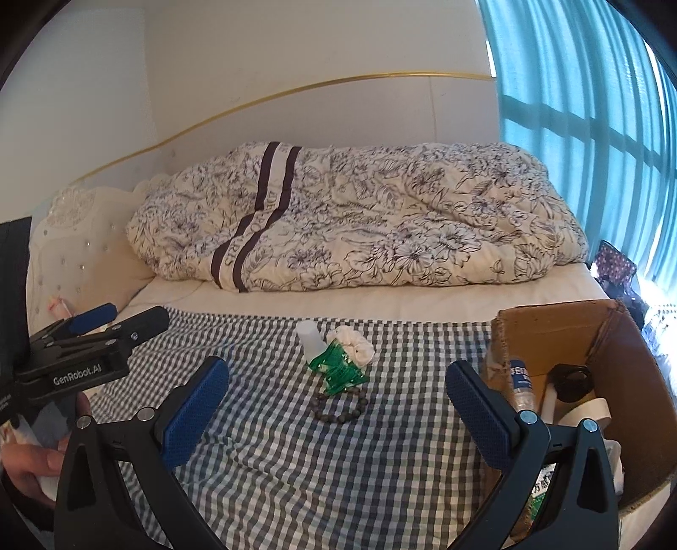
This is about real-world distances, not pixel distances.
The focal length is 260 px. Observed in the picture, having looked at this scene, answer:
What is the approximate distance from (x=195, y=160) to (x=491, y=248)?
1669 mm

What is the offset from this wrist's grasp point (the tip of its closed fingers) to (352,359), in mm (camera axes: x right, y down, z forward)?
(23, 89, 296)

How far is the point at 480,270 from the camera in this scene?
1.644ft

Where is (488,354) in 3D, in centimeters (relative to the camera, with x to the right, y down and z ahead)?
(19.0, 8.9, 28.3)

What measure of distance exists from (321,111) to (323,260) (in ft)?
2.985

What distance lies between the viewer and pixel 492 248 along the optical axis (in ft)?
1.644

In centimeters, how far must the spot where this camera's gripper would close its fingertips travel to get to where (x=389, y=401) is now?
28.5

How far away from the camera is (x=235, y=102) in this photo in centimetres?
111.6

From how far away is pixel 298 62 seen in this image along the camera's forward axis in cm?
94.4

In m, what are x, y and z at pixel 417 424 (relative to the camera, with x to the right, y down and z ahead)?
(0.111, 0.196, 0.315)

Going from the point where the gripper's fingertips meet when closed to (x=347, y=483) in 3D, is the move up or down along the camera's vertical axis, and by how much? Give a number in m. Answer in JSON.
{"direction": "down", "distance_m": 0.221}

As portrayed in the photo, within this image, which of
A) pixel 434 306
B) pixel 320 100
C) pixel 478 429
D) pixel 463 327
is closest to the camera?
pixel 478 429

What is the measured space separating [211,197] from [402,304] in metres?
0.817

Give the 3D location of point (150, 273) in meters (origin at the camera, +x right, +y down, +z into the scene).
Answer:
(-0.778, -0.044, 0.886)

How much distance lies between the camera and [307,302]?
61.1 centimetres

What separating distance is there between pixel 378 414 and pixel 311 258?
40.6cm

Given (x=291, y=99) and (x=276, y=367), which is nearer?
(x=276, y=367)

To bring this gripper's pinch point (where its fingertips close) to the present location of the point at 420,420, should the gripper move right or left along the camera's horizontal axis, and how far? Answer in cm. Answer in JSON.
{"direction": "right", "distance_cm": 11.5}

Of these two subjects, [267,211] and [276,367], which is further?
[267,211]

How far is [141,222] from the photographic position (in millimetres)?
813

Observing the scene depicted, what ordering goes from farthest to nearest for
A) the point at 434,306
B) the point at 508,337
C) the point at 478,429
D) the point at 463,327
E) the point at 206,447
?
the point at 434,306, the point at 463,327, the point at 206,447, the point at 508,337, the point at 478,429

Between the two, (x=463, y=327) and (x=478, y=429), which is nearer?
(x=478, y=429)

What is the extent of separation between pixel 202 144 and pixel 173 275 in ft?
3.250

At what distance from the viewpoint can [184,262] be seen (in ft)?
2.469

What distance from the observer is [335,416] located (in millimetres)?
356

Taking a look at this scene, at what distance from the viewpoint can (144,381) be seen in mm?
447

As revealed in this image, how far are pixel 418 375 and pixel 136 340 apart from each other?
381 millimetres
